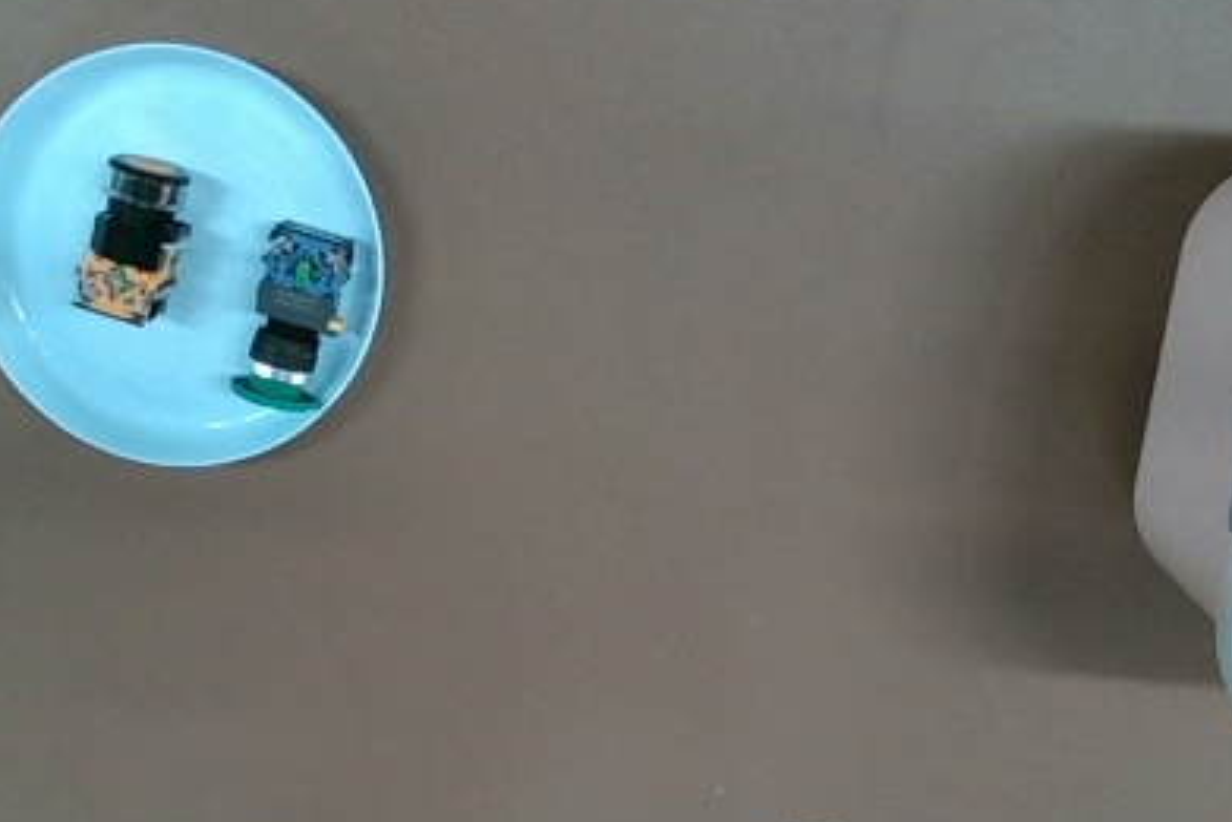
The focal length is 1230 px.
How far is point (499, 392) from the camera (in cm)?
55.6
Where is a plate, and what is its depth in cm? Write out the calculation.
Position in the image: (143, 395)
Edges: (173, 45), (173, 464)
Size in the image = 464 - 45 = 419 px
Physical size ≈ 18.3 cm
Depth = focal length × physical size / size in the image = 1230 × 18.3 / 419 = 53.7 cm
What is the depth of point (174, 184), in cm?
51.2
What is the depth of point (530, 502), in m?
0.569
